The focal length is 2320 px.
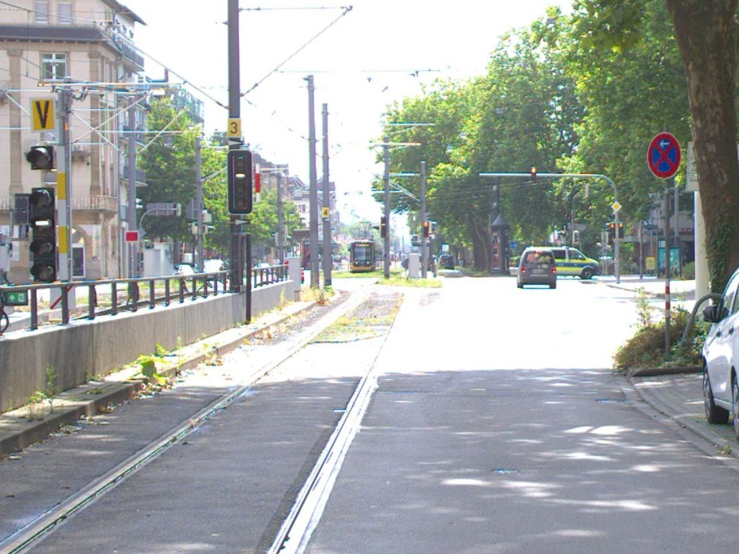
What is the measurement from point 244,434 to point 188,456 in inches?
83.0

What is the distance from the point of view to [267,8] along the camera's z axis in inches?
1901

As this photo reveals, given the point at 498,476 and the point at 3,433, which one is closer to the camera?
the point at 498,476

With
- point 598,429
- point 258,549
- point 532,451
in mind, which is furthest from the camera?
point 598,429

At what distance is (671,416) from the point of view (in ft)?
72.2

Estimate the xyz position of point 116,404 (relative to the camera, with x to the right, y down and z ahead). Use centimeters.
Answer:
(-246, 123, 2273)

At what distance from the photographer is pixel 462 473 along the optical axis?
52.8ft

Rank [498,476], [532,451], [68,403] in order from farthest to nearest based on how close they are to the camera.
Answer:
[68,403], [532,451], [498,476]

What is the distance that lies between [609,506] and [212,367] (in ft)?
56.9

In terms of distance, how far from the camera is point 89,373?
965 inches

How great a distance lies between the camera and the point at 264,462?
17.1m

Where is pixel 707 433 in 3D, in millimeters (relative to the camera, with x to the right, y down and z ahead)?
(2952, 1357, 20165)

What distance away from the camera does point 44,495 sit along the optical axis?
15.0 m

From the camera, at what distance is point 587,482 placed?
15.6m

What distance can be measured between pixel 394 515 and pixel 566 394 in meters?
12.5

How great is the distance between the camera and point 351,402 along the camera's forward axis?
24.2m

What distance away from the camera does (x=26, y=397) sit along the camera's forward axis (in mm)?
20800

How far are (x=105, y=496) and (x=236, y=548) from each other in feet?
10.2

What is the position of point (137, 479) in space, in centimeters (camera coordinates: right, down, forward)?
(-162, 140, 1623)

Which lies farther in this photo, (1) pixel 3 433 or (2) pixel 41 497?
(1) pixel 3 433

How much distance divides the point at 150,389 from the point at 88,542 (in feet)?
41.6

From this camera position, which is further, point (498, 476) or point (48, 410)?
point (48, 410)

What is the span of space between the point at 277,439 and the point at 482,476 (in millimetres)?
3572
